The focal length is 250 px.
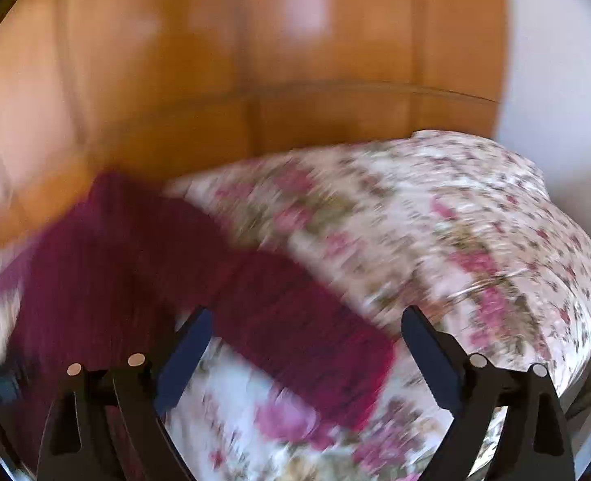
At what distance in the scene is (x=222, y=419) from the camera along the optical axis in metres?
0.15

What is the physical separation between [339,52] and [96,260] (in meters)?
0.55

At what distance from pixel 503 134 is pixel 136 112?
3.233 feet

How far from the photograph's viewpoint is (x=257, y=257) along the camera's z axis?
0.962 ft

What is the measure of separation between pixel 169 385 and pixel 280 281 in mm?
197

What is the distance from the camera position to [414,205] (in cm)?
33.4

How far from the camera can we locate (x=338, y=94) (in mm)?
453

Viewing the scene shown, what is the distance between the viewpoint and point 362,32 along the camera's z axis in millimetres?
363

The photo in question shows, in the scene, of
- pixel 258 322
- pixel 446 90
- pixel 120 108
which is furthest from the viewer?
pixel 446 90

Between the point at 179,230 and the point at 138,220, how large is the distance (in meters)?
0.07

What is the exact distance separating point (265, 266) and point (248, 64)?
1.274 ft

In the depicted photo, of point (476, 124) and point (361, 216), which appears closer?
point (361, 216)

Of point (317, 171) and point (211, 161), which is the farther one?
point (211, 161)

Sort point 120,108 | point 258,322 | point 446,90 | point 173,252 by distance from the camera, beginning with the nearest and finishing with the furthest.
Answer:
point 258,322, point 173,252, point 120,108, point 446,90

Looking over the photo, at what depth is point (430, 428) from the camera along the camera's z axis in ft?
0.41

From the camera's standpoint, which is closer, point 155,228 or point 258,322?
point 258,322

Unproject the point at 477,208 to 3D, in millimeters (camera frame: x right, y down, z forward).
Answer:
(285, -52, 315)

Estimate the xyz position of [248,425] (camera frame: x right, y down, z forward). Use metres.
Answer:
(-0.038, 0.141, 0.151)

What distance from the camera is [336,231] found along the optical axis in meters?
0.31

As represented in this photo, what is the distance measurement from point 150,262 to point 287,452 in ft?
0.83

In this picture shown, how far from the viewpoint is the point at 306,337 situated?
0.679 feet

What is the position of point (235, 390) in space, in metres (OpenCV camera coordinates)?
(-0.050, 0.122, 0.174)

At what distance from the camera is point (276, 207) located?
0.36 meters
